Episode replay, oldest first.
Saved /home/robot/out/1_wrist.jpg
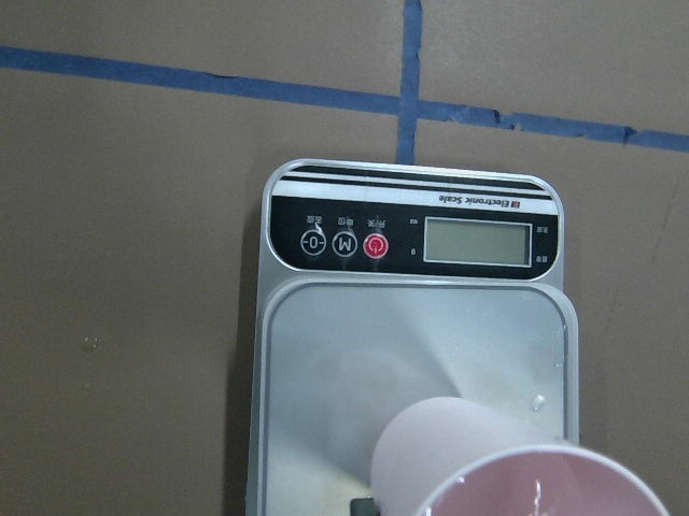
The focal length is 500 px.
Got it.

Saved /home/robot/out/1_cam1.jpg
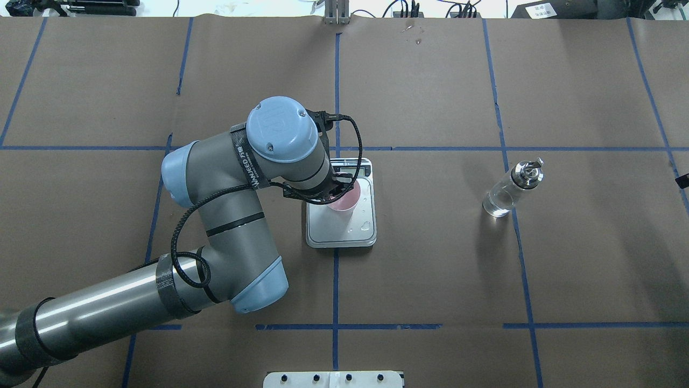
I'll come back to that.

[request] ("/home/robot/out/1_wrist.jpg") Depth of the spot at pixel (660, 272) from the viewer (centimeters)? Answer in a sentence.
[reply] Along the camera's viewing axis, the spot at pixel (660, 272) is 28.1 cm out.
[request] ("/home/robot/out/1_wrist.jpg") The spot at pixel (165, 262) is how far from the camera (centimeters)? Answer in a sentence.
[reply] The camera sees the spot at pixel (165, 262) at a depth of 24.0 cm.
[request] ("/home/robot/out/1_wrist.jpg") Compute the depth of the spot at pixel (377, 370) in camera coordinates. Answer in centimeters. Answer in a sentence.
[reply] The spot at pixel (377, 370) has a depth from the camera of 22.0 cm.
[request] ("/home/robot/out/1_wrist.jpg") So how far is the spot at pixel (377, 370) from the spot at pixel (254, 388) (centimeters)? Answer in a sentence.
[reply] The distance of the spot at pixel (377, 370) from the spot at pixel (254, 388) is about 5.4 cm.
